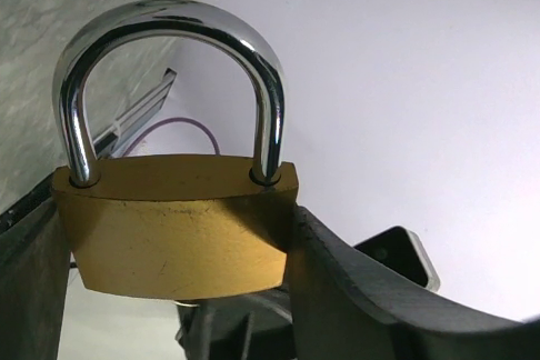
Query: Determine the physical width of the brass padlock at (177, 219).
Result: Somewhere near 53 mm.
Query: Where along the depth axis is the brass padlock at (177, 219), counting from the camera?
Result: Somewhere near 120 mm.
